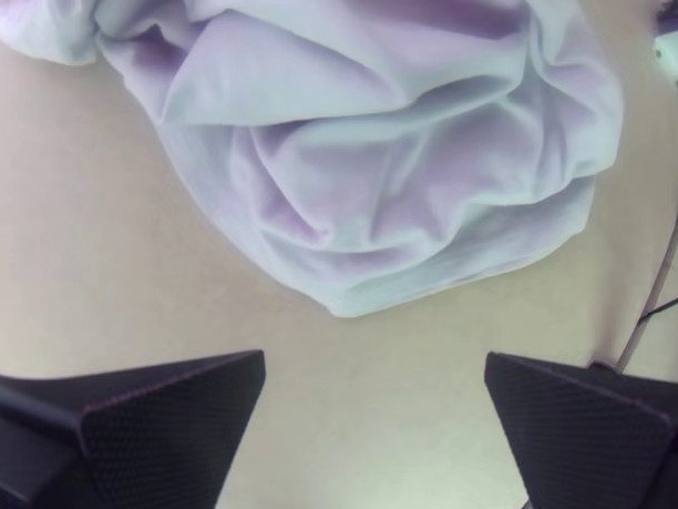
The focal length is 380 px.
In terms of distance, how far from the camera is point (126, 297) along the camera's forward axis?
18.2cm

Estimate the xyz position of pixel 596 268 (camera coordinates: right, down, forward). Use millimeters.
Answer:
(187, 10, 234)

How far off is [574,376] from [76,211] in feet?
0.724

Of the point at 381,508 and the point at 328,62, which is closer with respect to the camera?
the point at 328,62

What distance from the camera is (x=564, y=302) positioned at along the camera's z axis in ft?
0.761

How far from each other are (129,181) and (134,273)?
0.047 meters

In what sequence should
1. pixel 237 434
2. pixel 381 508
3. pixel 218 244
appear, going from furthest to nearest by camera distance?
1. pixel 381 508
2. pixel 218 244
3. pixel 237 434

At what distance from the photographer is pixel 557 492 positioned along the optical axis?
62 millimetres

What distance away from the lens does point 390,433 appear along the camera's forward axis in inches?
8.73

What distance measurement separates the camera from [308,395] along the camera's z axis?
20.8cm

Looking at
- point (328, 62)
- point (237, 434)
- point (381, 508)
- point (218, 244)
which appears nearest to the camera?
point (237, 434)

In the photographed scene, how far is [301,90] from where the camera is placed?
0.128 metres

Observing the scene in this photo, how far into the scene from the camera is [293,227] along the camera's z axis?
16.8 centimetres

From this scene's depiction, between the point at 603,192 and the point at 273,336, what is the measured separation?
24.3 cm

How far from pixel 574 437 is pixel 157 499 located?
0.083 m

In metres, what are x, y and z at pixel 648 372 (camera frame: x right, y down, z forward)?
(0.301, 0.115, 0.270)

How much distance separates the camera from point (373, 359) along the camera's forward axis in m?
0.212

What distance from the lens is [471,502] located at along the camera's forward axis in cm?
24.8

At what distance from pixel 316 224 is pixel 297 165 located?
25 mm

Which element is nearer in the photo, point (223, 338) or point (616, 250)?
point (223, 338)

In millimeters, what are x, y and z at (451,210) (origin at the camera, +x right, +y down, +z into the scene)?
(51, -20, 168)

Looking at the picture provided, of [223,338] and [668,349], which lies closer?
[223,338]

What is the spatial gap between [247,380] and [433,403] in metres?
0.163
